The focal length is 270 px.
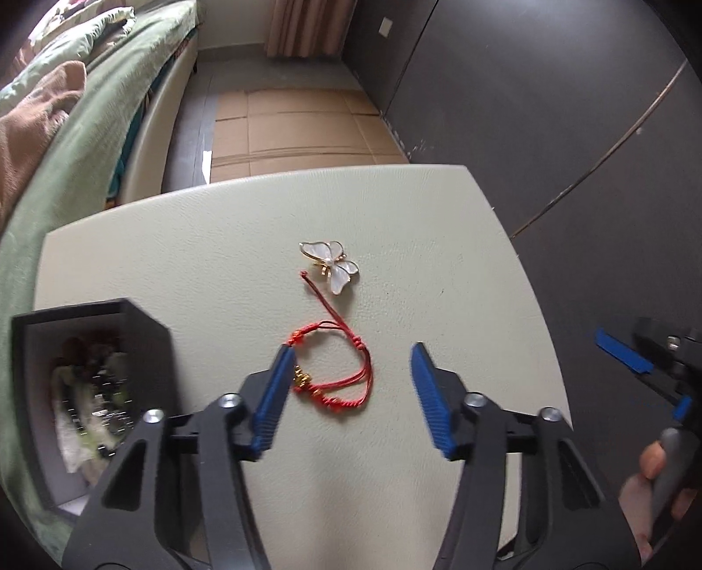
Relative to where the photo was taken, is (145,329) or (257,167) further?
(257,167)

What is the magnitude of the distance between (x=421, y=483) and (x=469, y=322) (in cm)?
12.3

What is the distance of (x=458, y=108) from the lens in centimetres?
63.0

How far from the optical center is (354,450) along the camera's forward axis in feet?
0.455

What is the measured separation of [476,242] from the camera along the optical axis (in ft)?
0.727

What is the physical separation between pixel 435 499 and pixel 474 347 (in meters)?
0.116

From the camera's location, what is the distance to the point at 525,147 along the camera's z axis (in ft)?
1.561

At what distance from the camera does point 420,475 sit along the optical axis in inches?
5.46

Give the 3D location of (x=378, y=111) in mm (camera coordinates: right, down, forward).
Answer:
(123, -756, 1021)

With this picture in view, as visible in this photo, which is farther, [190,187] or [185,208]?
[190,187]

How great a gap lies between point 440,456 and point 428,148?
2.914ft

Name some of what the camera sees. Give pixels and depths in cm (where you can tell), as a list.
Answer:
- butterfly brooch (331, 265): 17.5 cm
- red cord bracelet (335, 373)
- counter (438, 245): 21.0 cm
- jewelry box (88, 394)

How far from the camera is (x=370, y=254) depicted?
0.629 ft

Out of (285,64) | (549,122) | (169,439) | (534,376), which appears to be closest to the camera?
(169,439)

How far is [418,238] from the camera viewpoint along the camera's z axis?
207 mm

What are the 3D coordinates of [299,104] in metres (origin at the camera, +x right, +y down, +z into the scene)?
(-0.211, -0.732, 0.928)

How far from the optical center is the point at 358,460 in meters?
0.136

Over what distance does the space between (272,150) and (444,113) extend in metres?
0.568
